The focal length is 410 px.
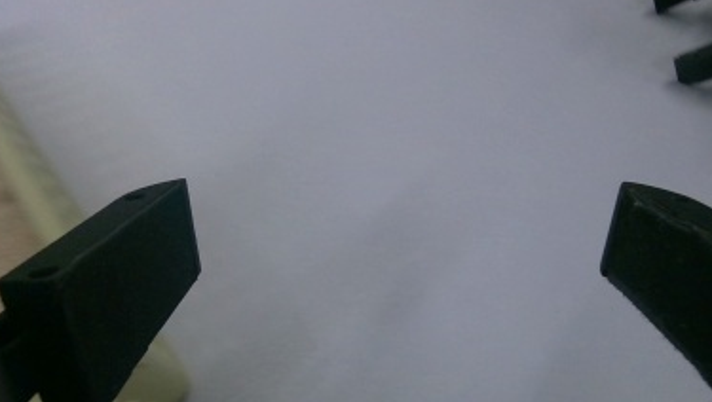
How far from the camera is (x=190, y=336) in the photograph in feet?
0.60

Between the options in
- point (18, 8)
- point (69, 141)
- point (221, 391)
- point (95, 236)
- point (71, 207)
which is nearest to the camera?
point (95, 236)

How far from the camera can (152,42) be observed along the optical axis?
278 mm

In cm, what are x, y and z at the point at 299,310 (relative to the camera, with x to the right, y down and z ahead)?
(-2.6, 5.0, 18.9)

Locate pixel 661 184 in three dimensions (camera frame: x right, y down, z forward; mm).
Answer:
(175, -9, 227)

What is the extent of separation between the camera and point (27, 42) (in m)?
0.27

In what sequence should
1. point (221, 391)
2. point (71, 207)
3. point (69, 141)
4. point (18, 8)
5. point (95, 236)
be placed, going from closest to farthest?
point (95, 236), point (221, 391), point (71, 207), point (69, 141), point (18, 8)

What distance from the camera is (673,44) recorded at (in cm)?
29.3

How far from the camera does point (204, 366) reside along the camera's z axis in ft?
0.58

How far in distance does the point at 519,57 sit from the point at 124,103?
0.25 m

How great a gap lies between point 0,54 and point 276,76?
17.2 cm

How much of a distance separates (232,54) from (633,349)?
28.1cm

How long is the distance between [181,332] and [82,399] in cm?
12.8

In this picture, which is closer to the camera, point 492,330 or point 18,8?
point 492,330

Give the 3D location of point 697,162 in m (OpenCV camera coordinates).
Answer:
(0.205, -0.023, 0.236)

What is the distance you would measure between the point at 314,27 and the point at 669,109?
24.3 cm

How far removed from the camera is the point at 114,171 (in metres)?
0.23

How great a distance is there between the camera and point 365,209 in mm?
217

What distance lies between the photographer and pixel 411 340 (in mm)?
183

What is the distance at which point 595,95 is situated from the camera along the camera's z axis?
262 millimetres

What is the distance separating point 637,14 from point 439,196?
0.24 metres

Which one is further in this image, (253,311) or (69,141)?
(69,141)

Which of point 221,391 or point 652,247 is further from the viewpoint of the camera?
point 221,391
